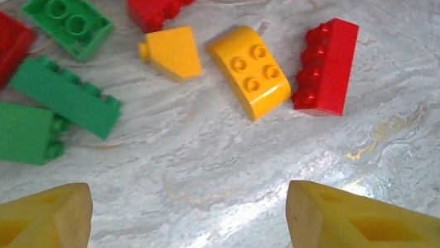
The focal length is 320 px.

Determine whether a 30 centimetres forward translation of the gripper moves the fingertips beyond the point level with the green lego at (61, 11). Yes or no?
yes
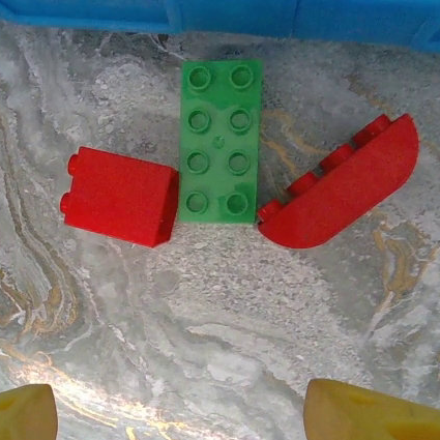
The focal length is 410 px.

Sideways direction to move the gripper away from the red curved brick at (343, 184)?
left
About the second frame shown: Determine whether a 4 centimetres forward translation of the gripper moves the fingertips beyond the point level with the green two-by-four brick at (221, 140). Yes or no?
no
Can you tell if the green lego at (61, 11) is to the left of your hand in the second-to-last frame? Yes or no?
yes
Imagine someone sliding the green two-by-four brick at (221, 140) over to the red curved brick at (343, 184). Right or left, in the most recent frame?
right
